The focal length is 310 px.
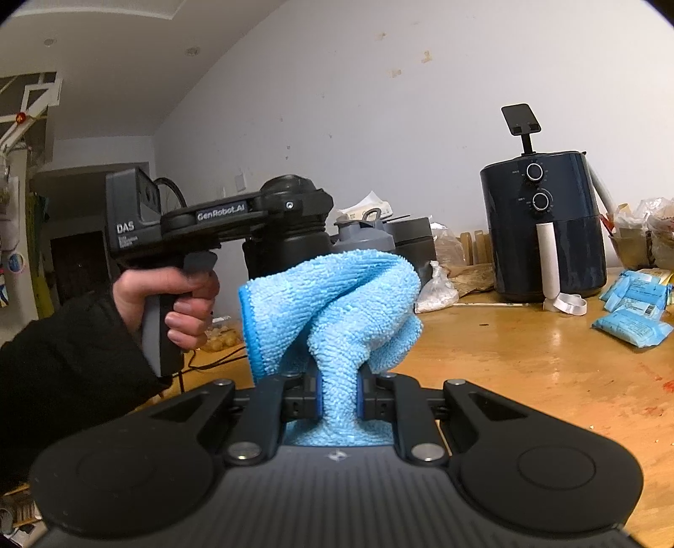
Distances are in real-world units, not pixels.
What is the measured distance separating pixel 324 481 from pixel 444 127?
1157 millimetres

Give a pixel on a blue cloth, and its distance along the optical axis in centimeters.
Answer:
[337, 308], 11.5 centimeters

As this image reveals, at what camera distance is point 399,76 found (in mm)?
1004

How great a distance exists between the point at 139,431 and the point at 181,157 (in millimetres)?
2541

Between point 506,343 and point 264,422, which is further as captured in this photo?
point 506,343

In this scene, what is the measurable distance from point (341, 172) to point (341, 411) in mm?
1283

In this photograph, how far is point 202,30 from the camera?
128.4 centimetres

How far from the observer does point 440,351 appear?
437 mm

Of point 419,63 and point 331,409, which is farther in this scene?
point 419,63

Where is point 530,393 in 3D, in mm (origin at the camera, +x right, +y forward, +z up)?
(199, 259, -111)

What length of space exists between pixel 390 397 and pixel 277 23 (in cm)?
192.9

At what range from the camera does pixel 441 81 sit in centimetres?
91.6

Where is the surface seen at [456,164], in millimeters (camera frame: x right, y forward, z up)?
(425, 975, 417)

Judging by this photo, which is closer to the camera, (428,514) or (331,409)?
(428,514)

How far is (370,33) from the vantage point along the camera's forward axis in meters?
1.012

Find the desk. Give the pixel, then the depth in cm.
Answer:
[527, 358], 33.4 cm

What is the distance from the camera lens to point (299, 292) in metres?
0.112

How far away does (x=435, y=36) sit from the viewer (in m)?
0.862

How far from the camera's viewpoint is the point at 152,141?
2379 millimetres
